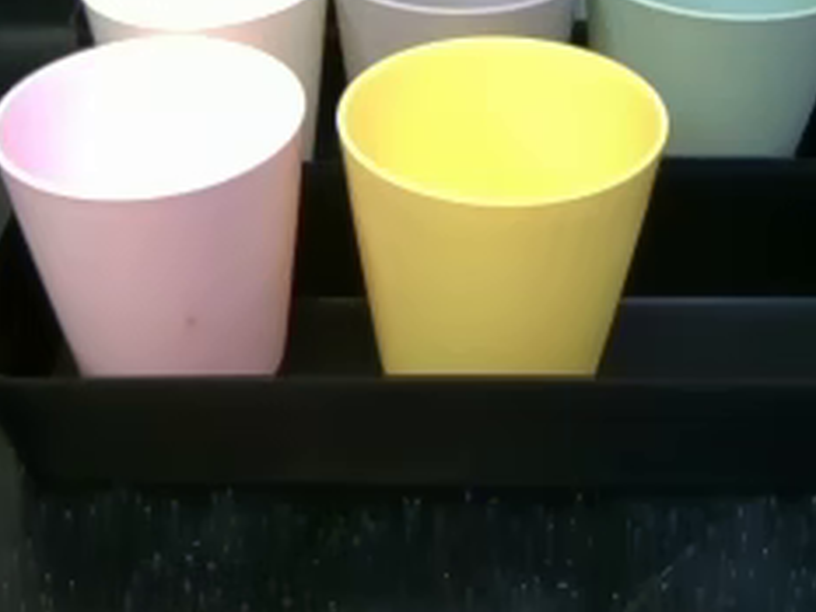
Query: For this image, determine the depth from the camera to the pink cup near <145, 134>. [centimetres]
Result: approximately 28.5 cm
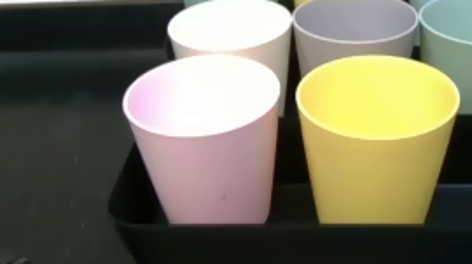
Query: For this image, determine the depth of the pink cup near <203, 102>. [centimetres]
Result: approximately 28.8 cm
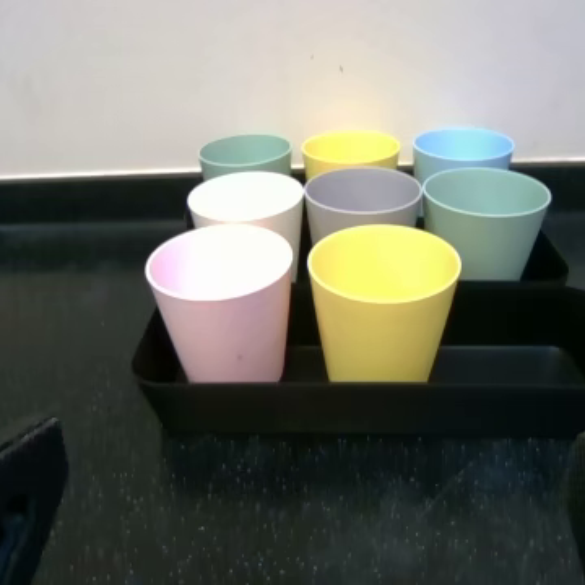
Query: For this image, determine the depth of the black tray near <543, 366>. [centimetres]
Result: approximately 31.3 cm
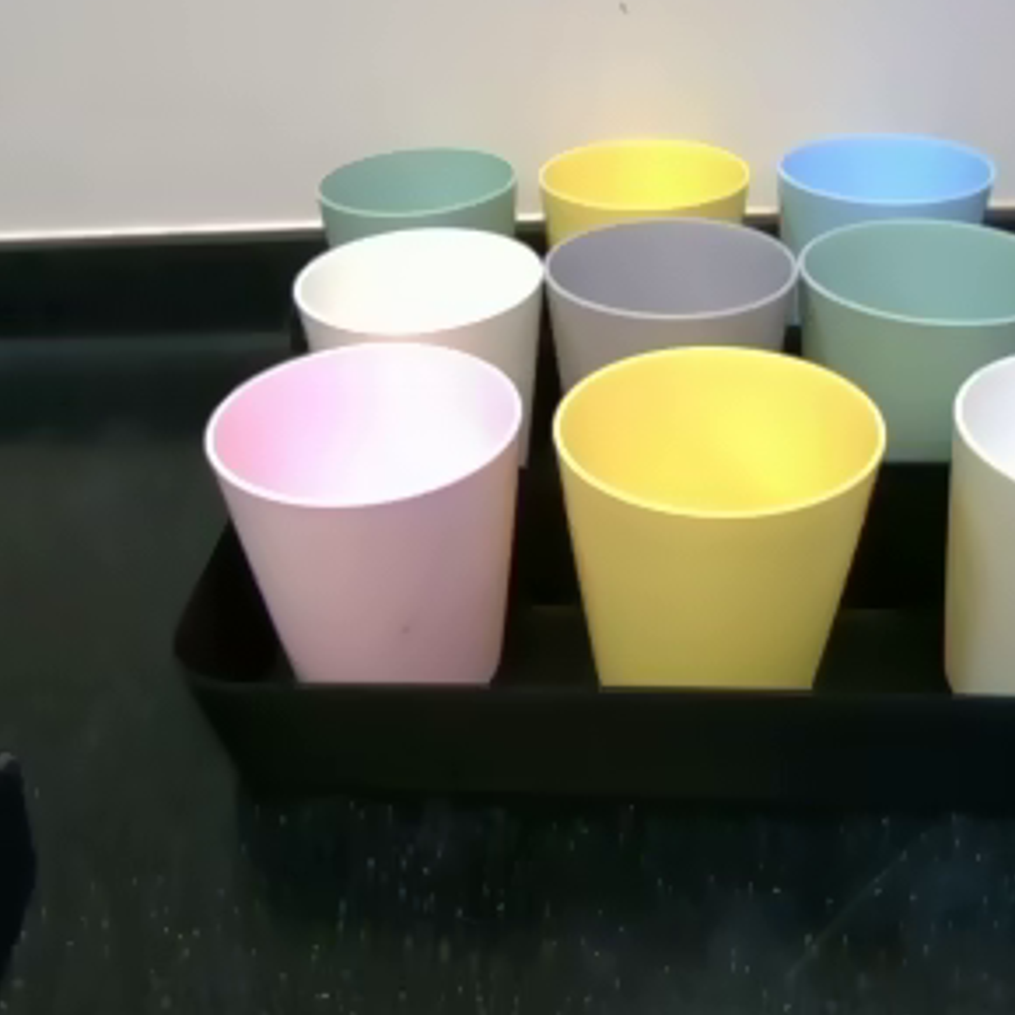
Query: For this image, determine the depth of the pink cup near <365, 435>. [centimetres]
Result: approximately 28.6 cm
